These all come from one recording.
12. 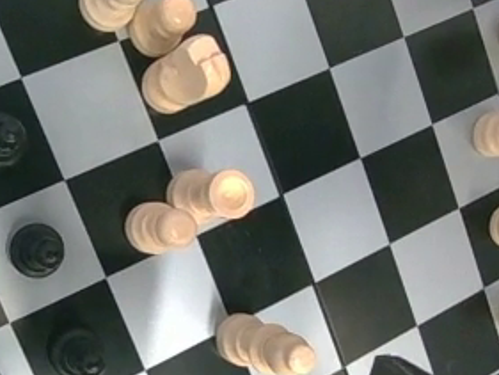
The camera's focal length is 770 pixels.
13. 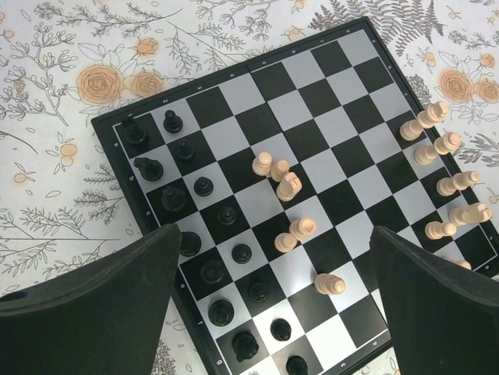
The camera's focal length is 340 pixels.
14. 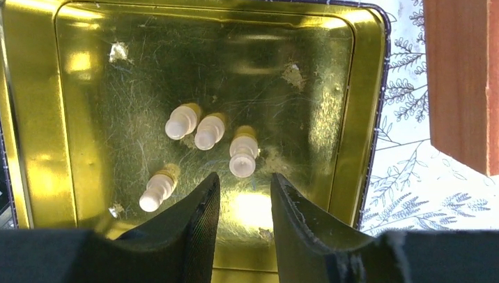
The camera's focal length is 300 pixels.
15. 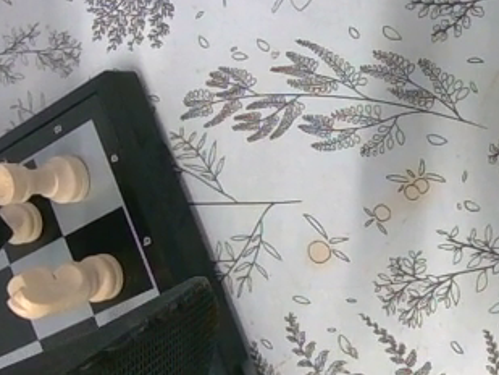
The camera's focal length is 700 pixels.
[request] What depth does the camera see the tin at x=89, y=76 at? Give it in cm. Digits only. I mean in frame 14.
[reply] 17.6
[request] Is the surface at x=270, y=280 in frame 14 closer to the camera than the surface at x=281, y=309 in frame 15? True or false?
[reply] true
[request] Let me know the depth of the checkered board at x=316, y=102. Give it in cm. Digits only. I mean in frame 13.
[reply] 30.7
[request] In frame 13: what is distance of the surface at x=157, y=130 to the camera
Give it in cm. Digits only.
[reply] 29.1
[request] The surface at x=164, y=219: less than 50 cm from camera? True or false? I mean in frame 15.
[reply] true
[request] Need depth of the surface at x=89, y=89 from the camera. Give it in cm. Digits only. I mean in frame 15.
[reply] 27.0
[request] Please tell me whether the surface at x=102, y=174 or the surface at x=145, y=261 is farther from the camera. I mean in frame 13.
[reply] surface at x=102, y=174
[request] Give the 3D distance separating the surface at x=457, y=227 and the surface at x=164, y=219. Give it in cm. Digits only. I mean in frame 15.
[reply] 10.4
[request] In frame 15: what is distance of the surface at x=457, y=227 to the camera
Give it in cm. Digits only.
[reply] 21.3
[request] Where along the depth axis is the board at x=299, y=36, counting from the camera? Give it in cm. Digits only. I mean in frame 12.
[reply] 25.7
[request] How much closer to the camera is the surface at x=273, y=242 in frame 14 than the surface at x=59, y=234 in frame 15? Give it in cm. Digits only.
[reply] 7.7
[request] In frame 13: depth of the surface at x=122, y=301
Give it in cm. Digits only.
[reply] 9.9
